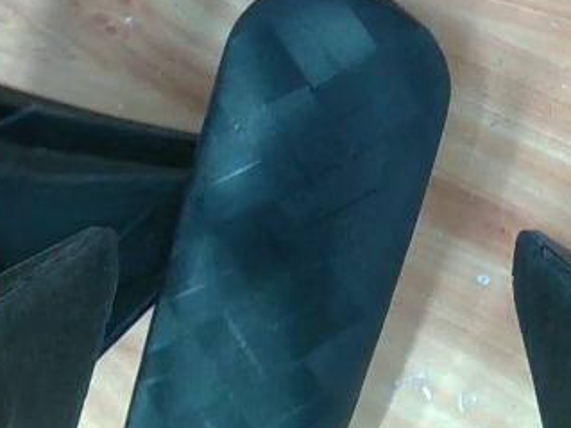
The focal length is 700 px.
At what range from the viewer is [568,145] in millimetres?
193

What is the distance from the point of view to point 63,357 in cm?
12.8

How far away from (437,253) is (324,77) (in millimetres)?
72

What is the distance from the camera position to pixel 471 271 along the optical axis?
0.21 m

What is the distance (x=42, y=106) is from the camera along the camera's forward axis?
0.608 ft

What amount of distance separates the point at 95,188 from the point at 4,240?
23 millimetres

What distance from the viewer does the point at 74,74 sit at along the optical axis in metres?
0.24

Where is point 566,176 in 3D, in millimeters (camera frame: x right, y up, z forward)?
(81, 11, 194)

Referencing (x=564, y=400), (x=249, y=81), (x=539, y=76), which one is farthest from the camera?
(x=539, y=76)

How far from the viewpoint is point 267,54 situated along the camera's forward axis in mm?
169

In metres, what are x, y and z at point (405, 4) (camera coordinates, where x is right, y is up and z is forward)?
(0.036, 0.062, 0.201)

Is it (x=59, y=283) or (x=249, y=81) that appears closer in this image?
(x=59, y=283)

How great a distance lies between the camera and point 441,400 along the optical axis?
21.7 cm

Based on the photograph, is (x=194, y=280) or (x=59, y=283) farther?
(x=194, y=280)

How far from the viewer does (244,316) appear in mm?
181

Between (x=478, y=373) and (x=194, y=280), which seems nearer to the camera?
(x=194, y=280)

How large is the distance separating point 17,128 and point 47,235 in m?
0.03

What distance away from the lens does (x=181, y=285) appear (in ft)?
0.60

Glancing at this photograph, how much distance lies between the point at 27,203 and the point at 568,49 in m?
0.15

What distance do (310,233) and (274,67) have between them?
0.04 metres

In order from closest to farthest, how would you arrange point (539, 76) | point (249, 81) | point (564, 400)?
1. point (564, 400)
2. point (249, 81)
3. point (539, 76)

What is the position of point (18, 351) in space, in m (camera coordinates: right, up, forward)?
(-0.040, -0.021, 0.111)

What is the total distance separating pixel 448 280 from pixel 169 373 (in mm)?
85
